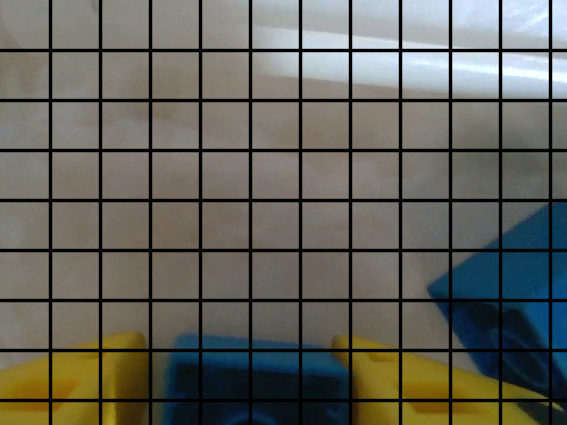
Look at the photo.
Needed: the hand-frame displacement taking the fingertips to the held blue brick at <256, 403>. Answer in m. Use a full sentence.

The move that takes the tool tip to the held blue brick at <256, 403>, in its own frame, is 0.004 m right, 0.005 m down and 0.008 m back.

